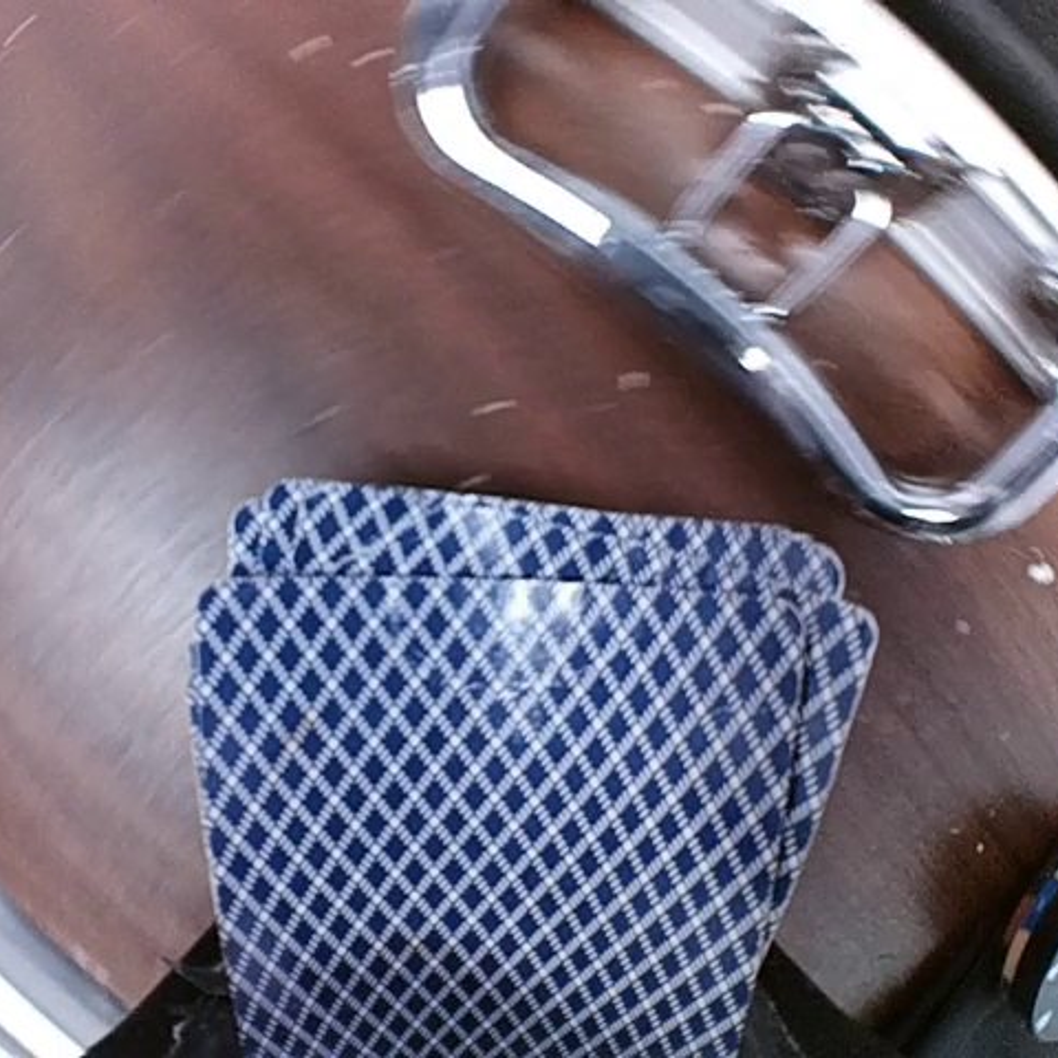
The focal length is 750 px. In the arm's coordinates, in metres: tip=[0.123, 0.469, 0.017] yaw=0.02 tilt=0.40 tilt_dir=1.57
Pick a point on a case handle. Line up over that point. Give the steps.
Case handle: pixel (787, 309)
Spot straight below the gripper: (478, 903)
Gap right in the picture ≈ 0.046 m
Gap up in the picture ≈ 0.083 m
Picture right, in the arm's axes = (cos(yaw), sin(yaw)) = (cos(0.02), sin(0.02)) = (1.000, 0.020)
Picture up, in the arm's axes = (-sin(yaw), cos(yaw)) = (-0.020, 1.000)
Move = gap right * picture right + gap up * picture up = 0.046 * (1.000, 0.020) + 0.083 * (-0.020, 1.000) = (0.044, 0.084) m
Goal = tip + move = (0.123, 0.469) + (0.044, 0.084) = (0.167, 0.553) m
Length of the move = sqrt(0.044^2 + 0.084^2) = 0.095 m
Lined up already (within 0.02 m)? 0.095 >= 0.02, so no
